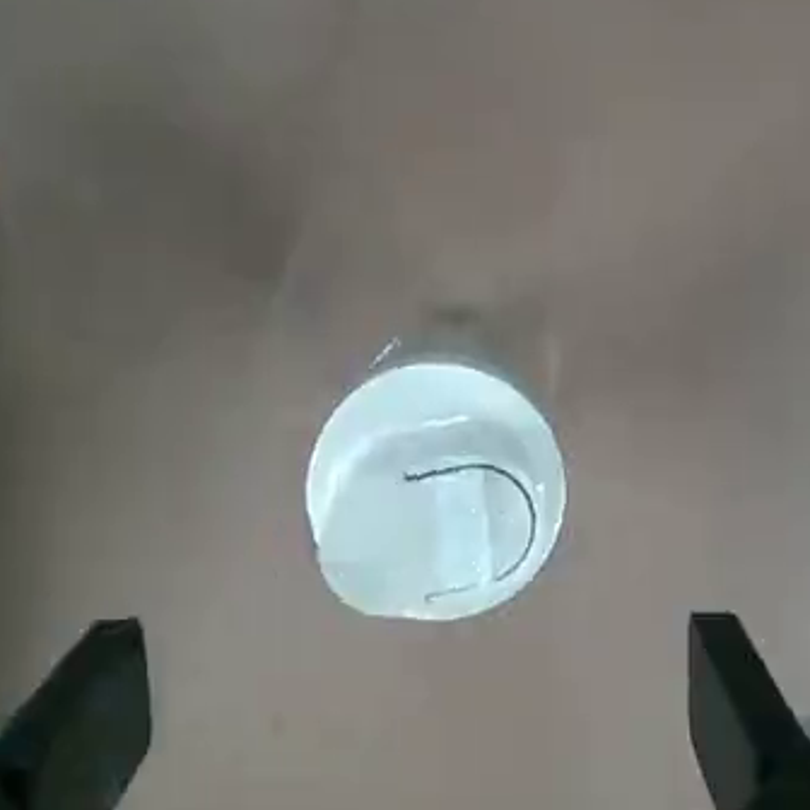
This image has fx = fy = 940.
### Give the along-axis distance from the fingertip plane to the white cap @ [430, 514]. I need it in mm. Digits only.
26

